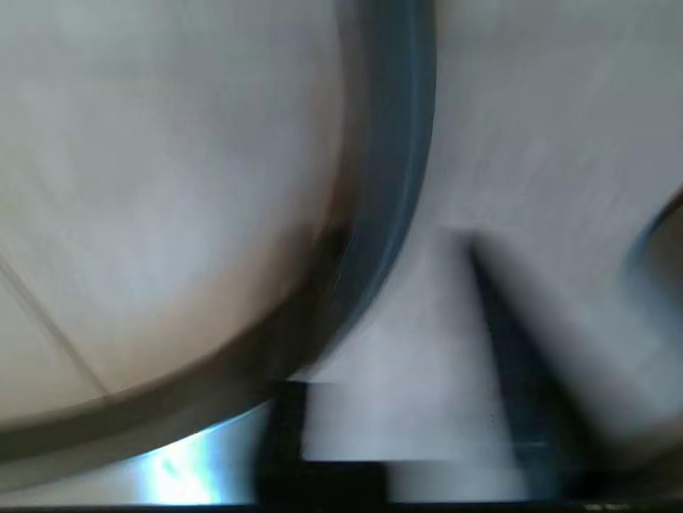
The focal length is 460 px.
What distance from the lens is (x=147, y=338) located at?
148mm

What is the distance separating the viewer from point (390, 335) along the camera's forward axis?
0.544ft

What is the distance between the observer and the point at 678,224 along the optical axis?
0.496 feet

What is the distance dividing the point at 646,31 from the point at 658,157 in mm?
46

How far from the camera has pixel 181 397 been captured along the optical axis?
15.6cm

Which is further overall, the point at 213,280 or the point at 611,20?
the point at 213,280

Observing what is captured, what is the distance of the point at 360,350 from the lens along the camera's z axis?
167 millimetres

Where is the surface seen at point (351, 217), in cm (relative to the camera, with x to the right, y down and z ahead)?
(0.3, -1.0, 12.5)

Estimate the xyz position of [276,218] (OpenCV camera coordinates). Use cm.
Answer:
(-1.8, -1.0, 12.6)

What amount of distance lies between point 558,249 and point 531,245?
0.011 meters

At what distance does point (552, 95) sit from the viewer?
0.116 meters

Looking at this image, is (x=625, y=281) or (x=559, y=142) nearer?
(x=559, y=142)

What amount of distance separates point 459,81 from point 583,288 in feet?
0.355

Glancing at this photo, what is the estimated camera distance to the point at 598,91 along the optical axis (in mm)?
118

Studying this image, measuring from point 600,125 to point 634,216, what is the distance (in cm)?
4.6

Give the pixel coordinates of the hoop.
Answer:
(393, 179)

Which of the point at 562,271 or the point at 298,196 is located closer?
the point at 298,196

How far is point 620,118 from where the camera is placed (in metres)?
0.126
